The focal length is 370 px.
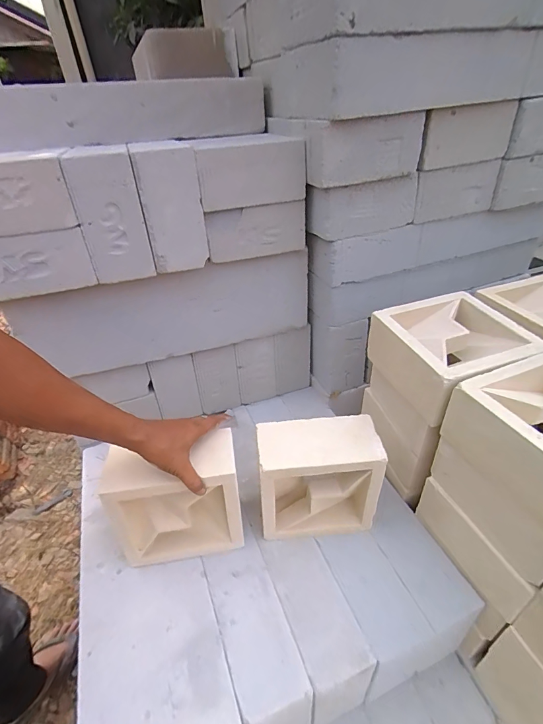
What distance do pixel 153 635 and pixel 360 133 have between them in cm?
82.1

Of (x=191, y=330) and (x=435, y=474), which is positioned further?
(x=191, y=330)

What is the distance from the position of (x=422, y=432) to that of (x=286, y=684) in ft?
1.318

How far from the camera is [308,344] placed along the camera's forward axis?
0.928 meters

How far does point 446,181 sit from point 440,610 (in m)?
0.739

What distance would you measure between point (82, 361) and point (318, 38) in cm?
64.3

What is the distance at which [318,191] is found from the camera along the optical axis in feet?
2.149

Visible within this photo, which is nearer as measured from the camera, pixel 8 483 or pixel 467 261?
pixel 467 261

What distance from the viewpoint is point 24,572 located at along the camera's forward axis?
3.832 feet

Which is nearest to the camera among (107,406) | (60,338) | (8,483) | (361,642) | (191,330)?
(107,406)

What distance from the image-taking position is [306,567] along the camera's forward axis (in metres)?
0.624

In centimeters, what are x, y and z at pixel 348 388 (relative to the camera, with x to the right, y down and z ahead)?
(19.2, 6.7, 92.8)

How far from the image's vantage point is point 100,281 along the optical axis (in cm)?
63.5

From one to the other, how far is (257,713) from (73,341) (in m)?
0.624

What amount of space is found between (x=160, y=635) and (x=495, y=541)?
50.0 centimetres

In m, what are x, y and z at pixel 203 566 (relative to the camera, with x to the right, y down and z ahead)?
(-0.114, 0.344, 0.625)

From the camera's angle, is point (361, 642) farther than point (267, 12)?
No

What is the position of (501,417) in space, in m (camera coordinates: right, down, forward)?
(0.279, 0.068, 0.451)

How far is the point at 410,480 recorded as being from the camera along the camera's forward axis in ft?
2.265

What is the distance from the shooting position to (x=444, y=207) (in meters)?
0.750

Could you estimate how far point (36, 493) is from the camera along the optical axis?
1.394 meters

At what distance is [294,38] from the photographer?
583 mm

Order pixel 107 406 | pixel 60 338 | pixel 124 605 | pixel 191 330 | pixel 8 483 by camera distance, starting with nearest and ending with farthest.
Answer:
pixel 107 406
pixel 124 605
pixel 60 338
pixel 191 330
pixel 8 483
